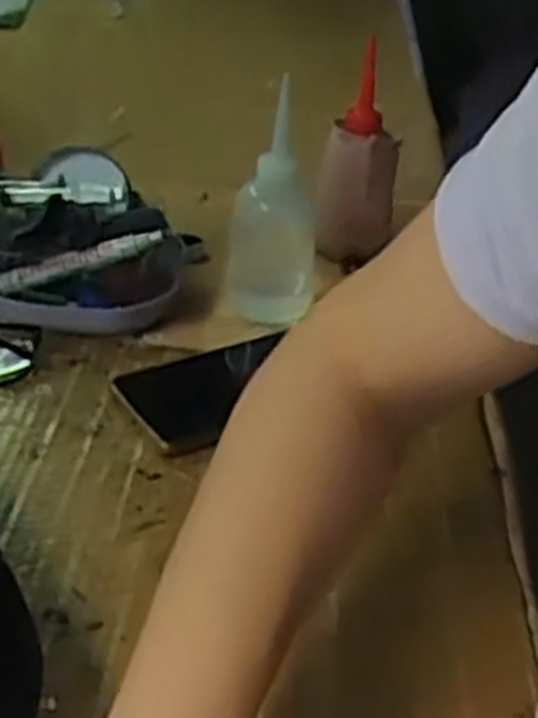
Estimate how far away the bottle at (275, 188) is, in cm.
71.0
